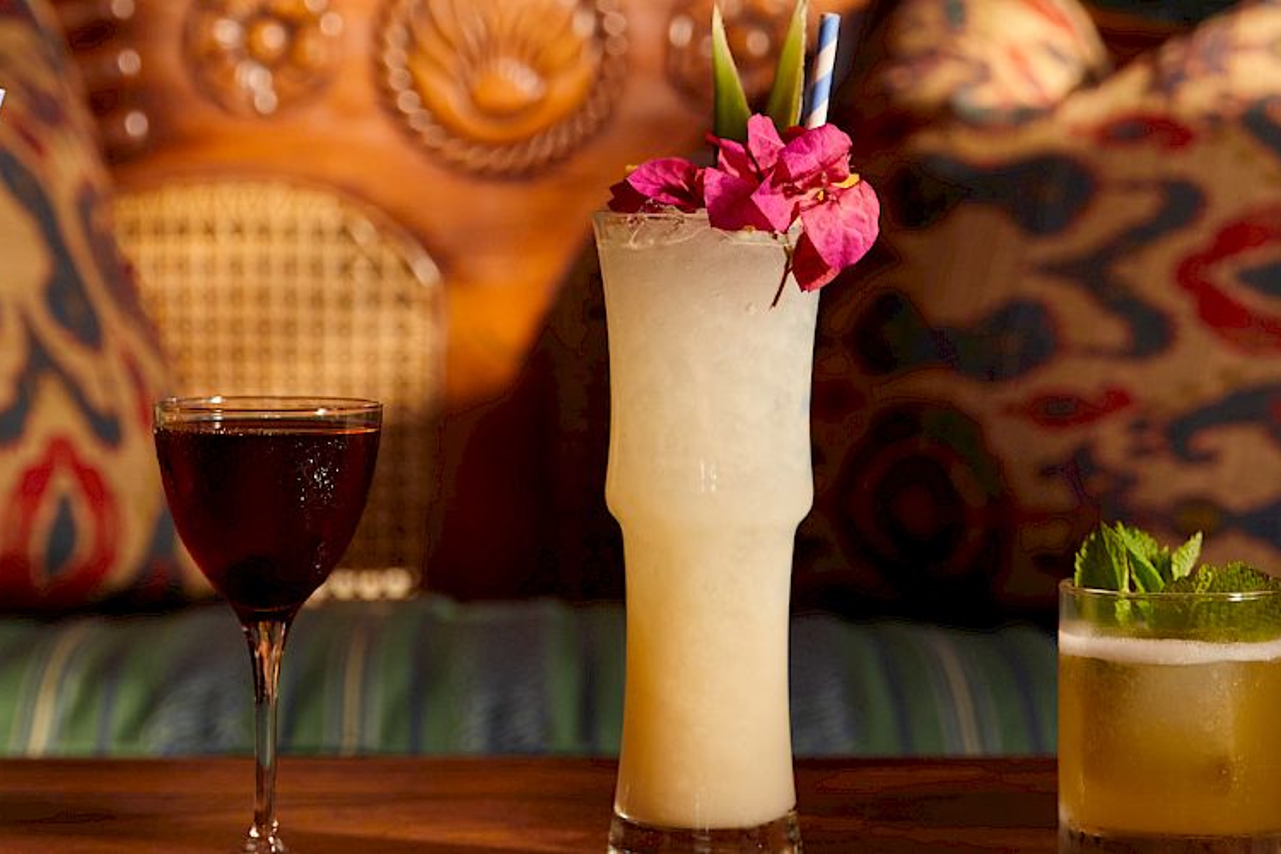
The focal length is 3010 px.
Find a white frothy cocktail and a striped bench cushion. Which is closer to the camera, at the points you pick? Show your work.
White frothy cocktail: pixel (702, 513), depth: about 101.5 cm
Striped bench cushion: pixel (473, 697), depth: about 159.3 cm
Depths: 101.5 < 159.3
Answer: white frothy cocktail
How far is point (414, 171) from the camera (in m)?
2.077
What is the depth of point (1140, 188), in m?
1.712
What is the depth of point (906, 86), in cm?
180.9
